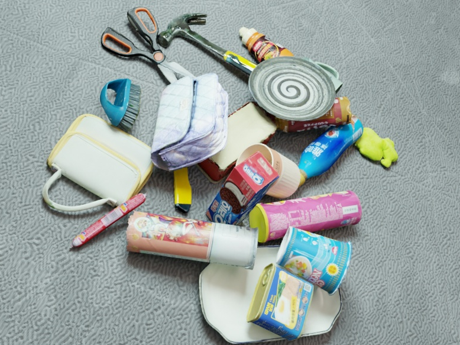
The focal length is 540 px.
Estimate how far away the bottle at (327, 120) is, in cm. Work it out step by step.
Edges: (277, 128), (350, 106)
Real size ≈ 15.7 cm
Size in pixels = √((350 - 277)² + (128 - 106)²) = 76 px
Distance = focal length × real size / size in pixels = 540 × 15.7 / 76 = 111.6 cm
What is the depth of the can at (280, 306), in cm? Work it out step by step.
Edges: (293, 275), (268, 330)
Real size ≈ 10.1 cm
Size in pixels = √((293 - 268)² + (330 - 275)²) = 60 px
Distance = focal length × real size / size in pixels = 540 × 10.1 / 60 = 90.9 cm
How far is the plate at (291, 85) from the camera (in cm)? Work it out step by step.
Edges: (248, 88), (335, 88)
Real size ≈ 17.5 cm
Size in pixels = 335 - 248 = 87 px
Distance = focal length × real size / size in pixels = 540 × 17.5 / 87 = 108.6 cm
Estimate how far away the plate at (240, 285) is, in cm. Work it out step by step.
Edges: (199, 295), (340, 295)
Real size ≈ 24.8 cm
Size in pixels = 340 - 199 = 141 px
Distance = focal length × real size / size in pixels = 540 × 24.8 / 141 = 95.0 cm
